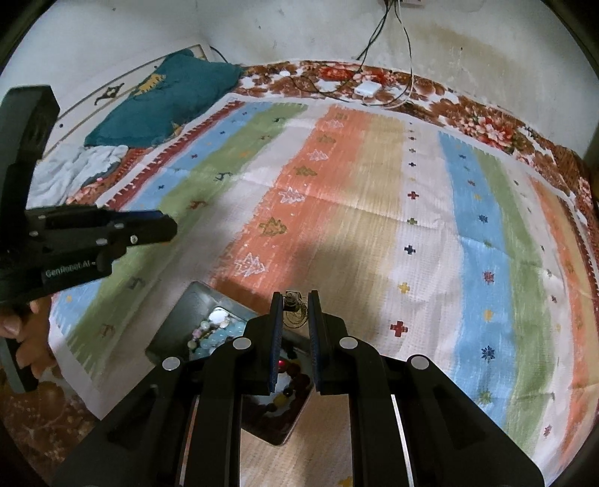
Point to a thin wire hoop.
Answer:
[294, 314]

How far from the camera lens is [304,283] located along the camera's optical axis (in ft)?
0.890

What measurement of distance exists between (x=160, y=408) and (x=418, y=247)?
324 mm

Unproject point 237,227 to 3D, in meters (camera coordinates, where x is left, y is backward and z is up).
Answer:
(0.088, -0.326, 0.025)

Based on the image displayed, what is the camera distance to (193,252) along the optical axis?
0.301 m

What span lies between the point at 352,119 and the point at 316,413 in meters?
0.614

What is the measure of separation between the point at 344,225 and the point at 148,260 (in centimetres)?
29.4

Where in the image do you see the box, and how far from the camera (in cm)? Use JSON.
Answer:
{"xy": [187, 318], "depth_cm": 20.5}

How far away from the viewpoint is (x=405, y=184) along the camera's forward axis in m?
0.373

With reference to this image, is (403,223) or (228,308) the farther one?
(403,223)

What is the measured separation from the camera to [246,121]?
1.820ft

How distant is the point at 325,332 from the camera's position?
0.277ft

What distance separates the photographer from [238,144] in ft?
1.560

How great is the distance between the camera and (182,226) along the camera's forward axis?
1.085 ft

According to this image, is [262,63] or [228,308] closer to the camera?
[228,308]

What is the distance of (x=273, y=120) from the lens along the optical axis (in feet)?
1.779

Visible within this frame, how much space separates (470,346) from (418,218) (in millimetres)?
205

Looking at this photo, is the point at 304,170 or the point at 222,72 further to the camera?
the point at 222,72

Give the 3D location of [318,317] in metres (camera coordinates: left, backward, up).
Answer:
(-0.008, -0.094, -0.030)
